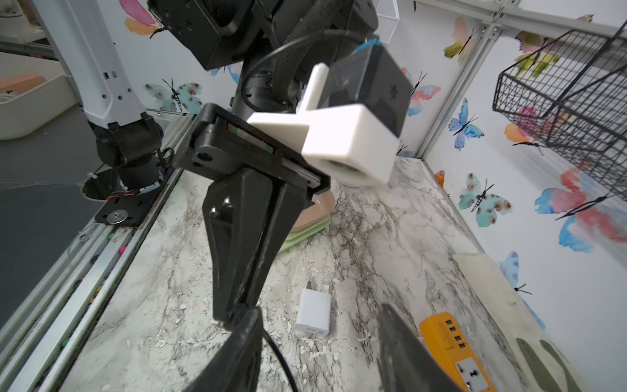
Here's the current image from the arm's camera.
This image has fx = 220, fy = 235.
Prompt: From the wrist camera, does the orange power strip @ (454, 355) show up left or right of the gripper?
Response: Right

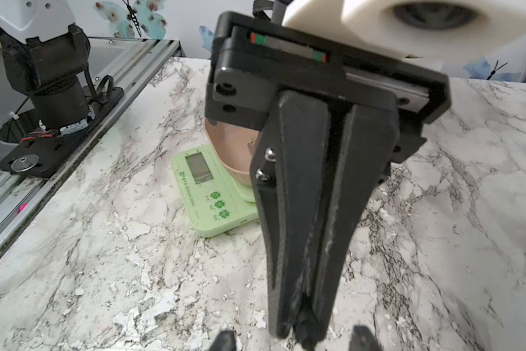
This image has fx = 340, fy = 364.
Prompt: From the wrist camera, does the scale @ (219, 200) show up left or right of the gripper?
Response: Left

